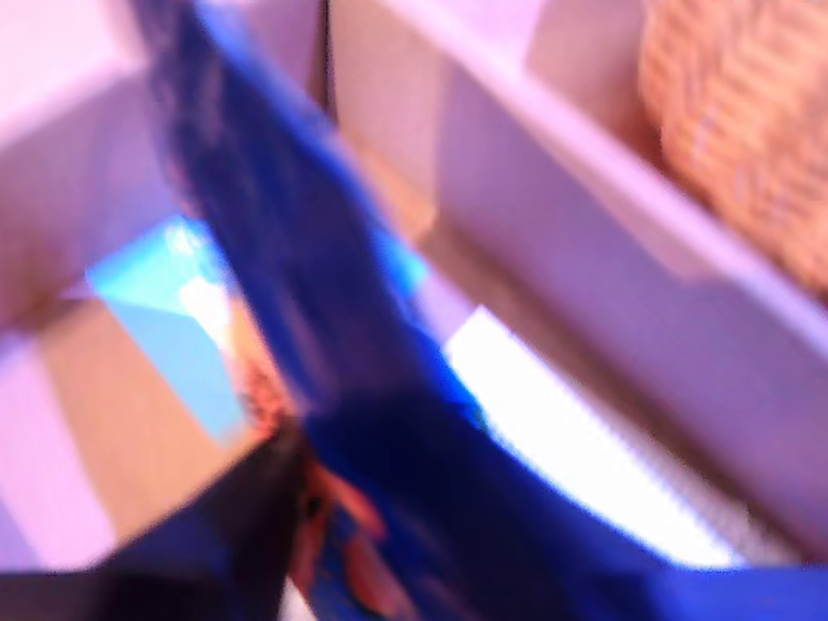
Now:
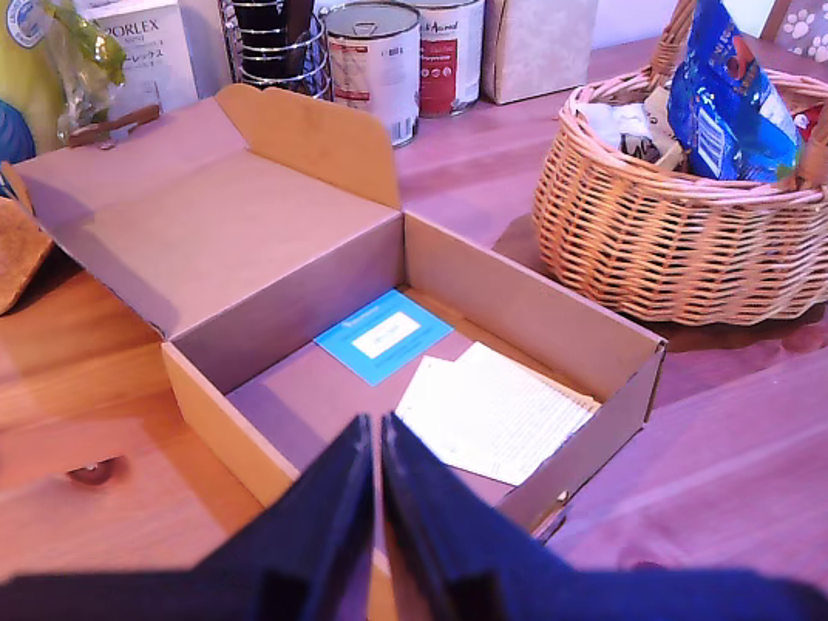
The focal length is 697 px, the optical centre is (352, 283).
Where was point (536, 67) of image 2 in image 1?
out of view
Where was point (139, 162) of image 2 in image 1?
out of view
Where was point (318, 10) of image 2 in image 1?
out of view
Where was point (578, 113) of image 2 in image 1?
out of view
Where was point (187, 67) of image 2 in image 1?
out of view
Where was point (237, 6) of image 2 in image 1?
out of view
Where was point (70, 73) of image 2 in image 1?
out of view
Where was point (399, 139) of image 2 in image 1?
out of view
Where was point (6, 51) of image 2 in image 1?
out of view
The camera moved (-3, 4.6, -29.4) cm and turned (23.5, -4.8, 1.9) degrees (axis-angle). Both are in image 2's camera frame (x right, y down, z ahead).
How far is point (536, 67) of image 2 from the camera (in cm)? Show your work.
Match in image 1: out of view, so can't triangulate
Depth by eye ~ 75.9 cm
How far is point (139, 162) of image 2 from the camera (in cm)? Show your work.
Match in image 1: out of view, so can't triangulate
Depth by eye ~ 58.0 cm
